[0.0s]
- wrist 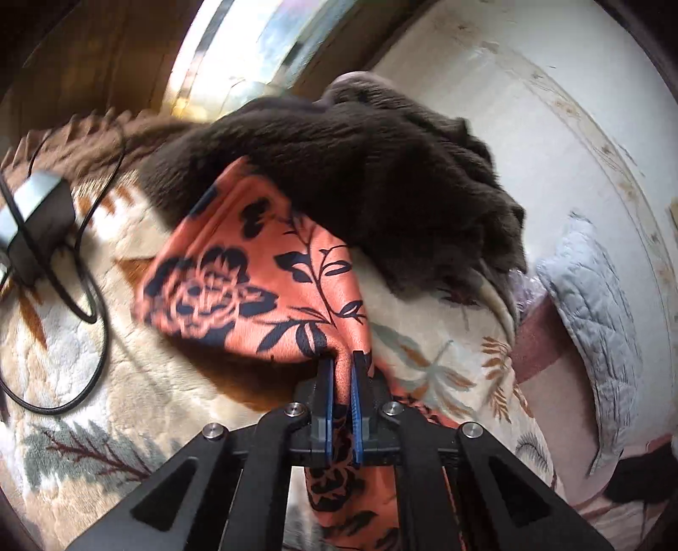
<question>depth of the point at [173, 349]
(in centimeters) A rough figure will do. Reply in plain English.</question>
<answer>13 cm.</answer>
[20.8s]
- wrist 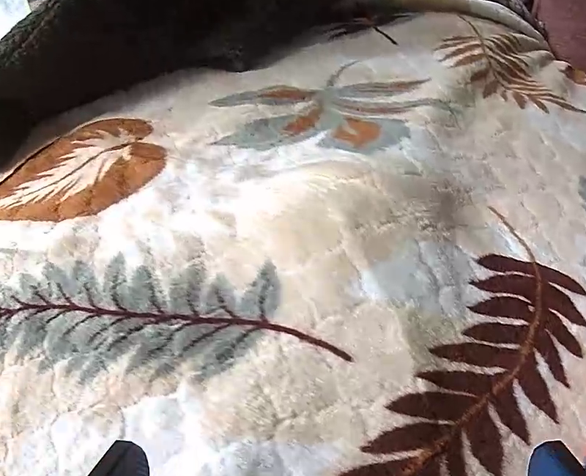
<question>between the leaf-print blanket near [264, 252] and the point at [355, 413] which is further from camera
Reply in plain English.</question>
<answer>The leaf-print blanket near [264, 252] is the farther one.</answer>
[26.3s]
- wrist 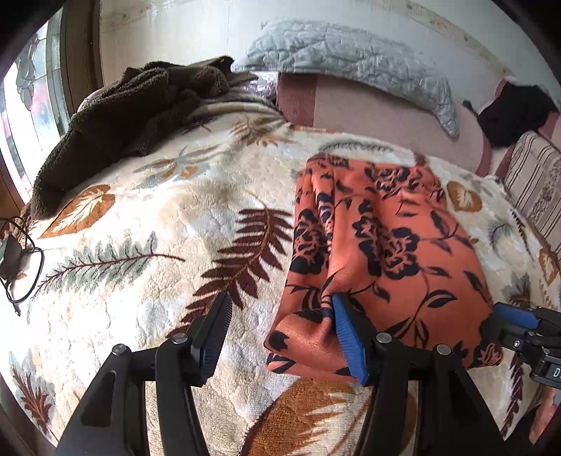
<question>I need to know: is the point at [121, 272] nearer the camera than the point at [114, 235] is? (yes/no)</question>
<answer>Yes.</answer>
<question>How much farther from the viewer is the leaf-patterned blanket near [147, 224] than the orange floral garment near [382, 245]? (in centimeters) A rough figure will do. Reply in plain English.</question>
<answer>About 4 cm.</answer>
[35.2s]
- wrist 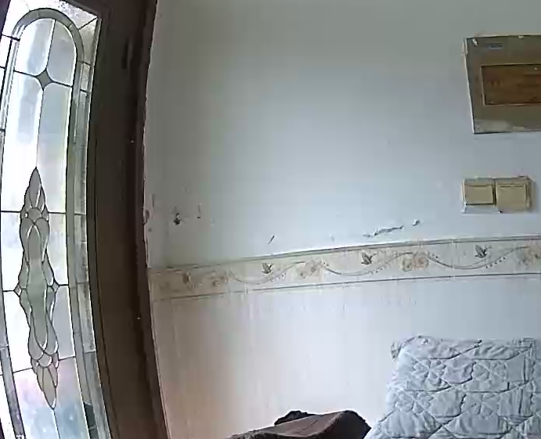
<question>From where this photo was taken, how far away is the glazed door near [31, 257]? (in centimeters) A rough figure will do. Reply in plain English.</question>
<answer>Somewhere near 115 cm.</answer>
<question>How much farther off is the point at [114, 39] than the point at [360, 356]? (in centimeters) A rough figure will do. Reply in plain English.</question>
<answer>The point at [114, 39] sits 22 cm further back.</answer>
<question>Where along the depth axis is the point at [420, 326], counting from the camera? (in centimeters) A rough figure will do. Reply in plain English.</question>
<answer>118 cm or so.</answer>
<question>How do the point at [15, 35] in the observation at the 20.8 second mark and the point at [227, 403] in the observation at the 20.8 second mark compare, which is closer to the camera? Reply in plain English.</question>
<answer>The point at [227, 403] in the observation at the 20.8 second mark sits closer.</answer>
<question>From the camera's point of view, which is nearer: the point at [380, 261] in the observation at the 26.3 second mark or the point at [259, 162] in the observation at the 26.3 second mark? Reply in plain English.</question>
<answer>It's the point at [380, 261] in the observation at the 26.3 second mark.</answer>
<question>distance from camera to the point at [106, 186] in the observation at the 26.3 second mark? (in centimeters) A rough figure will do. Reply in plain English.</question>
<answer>26 cm.</answer>
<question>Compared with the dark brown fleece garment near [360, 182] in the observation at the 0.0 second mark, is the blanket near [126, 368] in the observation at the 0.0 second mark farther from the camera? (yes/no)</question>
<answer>No.</answer>
